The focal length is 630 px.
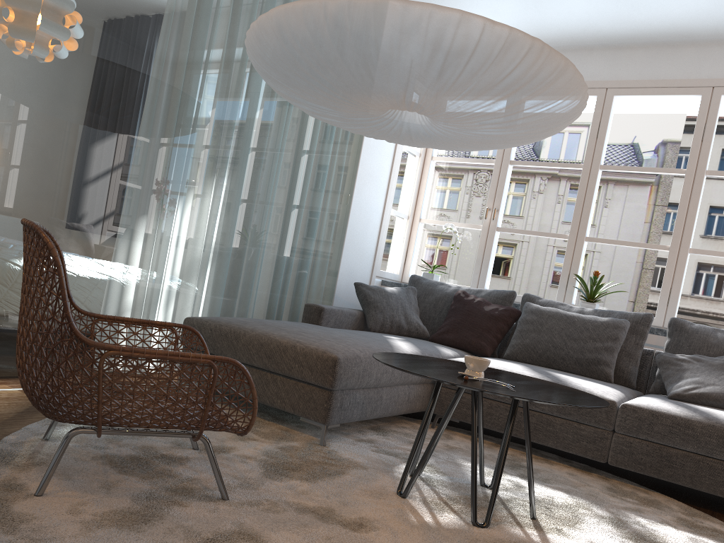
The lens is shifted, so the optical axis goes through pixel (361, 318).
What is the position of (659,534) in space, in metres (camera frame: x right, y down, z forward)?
(1.10, 0.80, 2.32)

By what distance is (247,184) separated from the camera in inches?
143

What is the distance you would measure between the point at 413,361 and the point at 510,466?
0.97 meters

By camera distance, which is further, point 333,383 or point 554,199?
point 554,199

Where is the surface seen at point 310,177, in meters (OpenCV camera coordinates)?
(-0.34, -0.92, 4.09)

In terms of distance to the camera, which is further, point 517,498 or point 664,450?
point 664,450

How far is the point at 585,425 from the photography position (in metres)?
3.05

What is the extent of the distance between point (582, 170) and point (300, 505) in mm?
3651

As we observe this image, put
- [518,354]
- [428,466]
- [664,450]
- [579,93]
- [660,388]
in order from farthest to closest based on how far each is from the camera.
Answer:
[518,354] → [660,388] → [664,450] → [428,466] → [579,93]

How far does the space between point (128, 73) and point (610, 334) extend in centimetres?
294

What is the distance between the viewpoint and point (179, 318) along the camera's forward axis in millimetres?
3381

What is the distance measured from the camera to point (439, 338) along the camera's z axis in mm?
4138

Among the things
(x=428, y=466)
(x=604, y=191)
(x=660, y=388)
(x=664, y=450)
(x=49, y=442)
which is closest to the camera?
(x=49, y=442)

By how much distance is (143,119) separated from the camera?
9.74 feet

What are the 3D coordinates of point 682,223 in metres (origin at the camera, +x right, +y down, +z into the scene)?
(2.18, -0.64, 4.25)

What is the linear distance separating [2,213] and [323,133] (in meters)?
2.16

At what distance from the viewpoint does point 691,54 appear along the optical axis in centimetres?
429

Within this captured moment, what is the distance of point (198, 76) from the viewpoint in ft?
10.5

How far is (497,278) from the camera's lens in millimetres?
63102

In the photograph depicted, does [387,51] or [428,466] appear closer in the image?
[387,51]

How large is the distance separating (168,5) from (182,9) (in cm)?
8

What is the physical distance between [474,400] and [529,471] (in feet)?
1.11

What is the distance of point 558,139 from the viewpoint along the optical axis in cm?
6000
